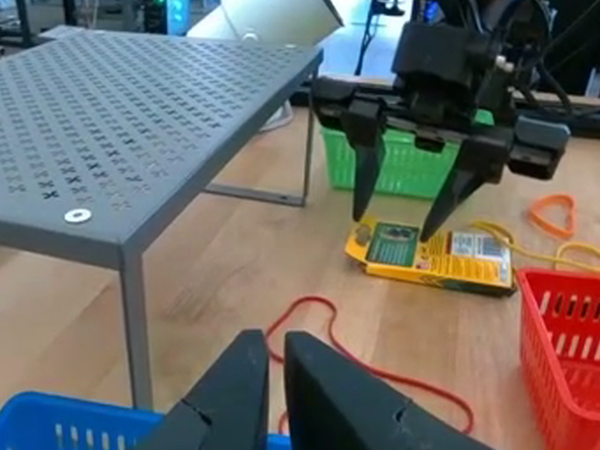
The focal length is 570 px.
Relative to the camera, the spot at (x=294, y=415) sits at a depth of 3.7 inches.
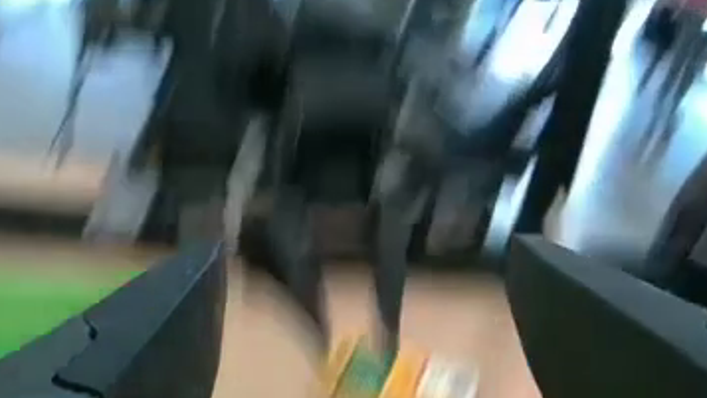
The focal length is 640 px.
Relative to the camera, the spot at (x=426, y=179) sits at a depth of 14.4 inches.
